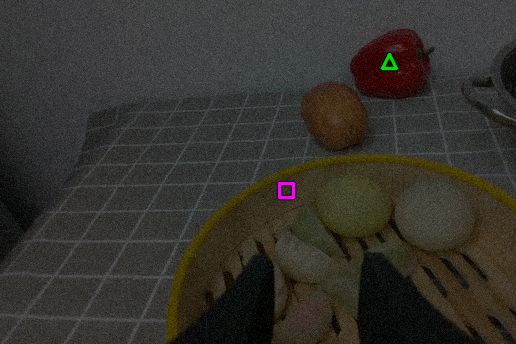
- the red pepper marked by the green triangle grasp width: 0.086 m
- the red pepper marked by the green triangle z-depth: 0.477 m
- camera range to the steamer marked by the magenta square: 0.347 m
